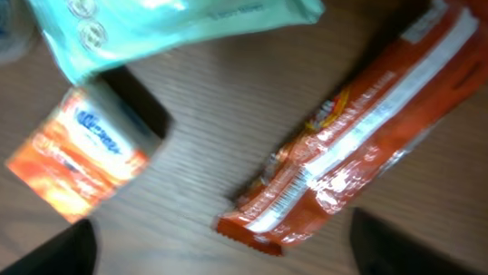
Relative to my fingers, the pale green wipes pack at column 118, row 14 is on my left.
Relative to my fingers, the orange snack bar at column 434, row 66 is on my right.
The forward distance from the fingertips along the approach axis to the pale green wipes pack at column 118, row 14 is 6cm.
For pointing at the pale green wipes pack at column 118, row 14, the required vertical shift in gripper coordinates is up.
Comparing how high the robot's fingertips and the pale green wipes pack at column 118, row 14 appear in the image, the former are lower.
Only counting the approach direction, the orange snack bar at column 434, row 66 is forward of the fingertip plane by 6cm.
